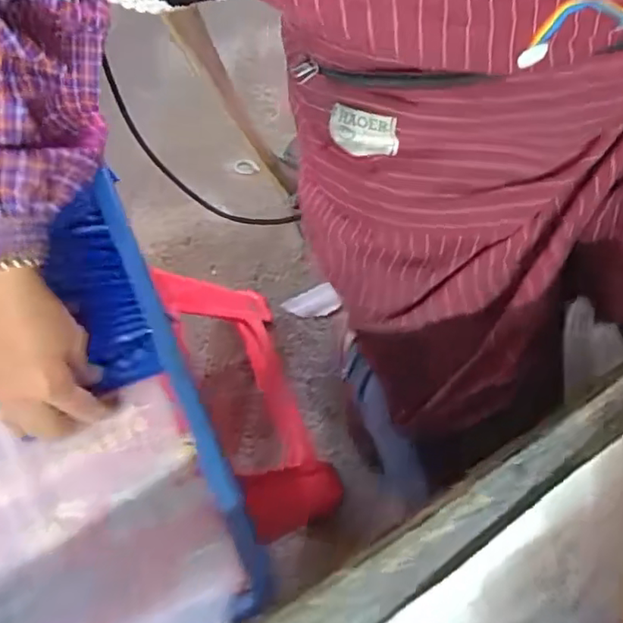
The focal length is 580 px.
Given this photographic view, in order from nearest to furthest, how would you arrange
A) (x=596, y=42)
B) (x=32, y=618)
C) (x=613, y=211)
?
(x=596, y=42) < (x=613, y=211) < (x=32, y=618)

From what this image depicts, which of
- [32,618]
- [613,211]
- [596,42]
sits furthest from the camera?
[32,618]

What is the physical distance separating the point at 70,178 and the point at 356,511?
27.26 inches

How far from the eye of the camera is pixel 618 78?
336 mm

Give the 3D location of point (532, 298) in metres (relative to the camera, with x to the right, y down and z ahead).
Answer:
(0.158, -0.013, 0.405)

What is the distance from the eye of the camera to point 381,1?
11.47 inches

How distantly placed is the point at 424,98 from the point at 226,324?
25.09 inches

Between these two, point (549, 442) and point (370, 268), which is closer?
point (549, 442)

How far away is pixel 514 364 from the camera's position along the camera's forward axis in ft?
1.386

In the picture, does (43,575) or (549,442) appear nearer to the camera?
(549,442)

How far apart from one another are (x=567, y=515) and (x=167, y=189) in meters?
0.826

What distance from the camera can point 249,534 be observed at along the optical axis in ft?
1.307

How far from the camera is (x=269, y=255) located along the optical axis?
1.000 meters

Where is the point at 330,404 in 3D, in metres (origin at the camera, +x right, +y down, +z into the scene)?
(0.036, 0.139, 0.970)

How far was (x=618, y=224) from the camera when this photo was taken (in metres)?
0.400

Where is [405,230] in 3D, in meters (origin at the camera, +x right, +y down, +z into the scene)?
(0.073, -0.065, 0.429)

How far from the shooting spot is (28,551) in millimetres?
480

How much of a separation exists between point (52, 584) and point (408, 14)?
1.537ft

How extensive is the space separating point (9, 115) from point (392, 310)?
300mm

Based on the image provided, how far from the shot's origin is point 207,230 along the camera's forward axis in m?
1.020

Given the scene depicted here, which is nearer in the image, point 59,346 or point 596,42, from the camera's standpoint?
point 596,42

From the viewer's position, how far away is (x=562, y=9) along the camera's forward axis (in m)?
0.263

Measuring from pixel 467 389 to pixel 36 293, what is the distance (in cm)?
31.4
